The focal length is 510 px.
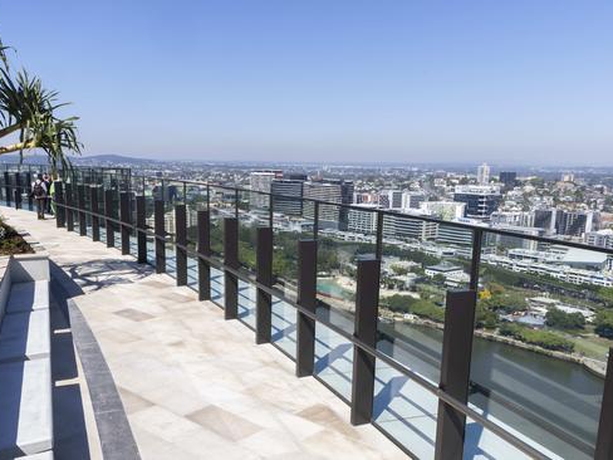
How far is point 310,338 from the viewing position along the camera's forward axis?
6036mm

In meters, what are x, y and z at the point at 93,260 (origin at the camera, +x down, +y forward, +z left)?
(0.75, 11.95, 5.16)

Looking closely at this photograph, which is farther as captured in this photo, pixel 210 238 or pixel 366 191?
pixel 366 191

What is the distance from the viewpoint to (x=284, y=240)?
6469 millimetres

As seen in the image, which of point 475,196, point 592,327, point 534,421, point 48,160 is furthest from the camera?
point 475,196

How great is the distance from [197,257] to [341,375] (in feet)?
12.8

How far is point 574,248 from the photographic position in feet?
10.2

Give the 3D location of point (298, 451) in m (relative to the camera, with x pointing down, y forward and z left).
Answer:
(1.94, 4.44, 0.07)

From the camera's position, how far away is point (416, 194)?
1613 cm

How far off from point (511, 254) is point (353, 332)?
2073 millimetres

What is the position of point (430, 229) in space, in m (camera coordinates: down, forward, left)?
(0.00, 4.24, -1.01)

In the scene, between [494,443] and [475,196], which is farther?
[475,196]

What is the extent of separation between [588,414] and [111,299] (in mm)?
7594

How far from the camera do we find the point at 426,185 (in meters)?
26.7

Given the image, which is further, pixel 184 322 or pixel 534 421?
pixel 184 322

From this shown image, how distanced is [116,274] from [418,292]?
26.4ft

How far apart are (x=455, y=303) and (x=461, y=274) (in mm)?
287

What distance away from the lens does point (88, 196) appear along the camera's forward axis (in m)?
14.9

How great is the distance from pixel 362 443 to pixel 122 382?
2.73 m

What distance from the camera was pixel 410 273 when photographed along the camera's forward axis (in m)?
4.45

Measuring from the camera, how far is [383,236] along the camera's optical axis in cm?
480

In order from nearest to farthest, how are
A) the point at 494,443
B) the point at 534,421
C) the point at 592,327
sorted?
1. the point at 592,327
2. the point at 534,421
3. the point at 494,443

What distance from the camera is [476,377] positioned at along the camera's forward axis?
4.10 metres
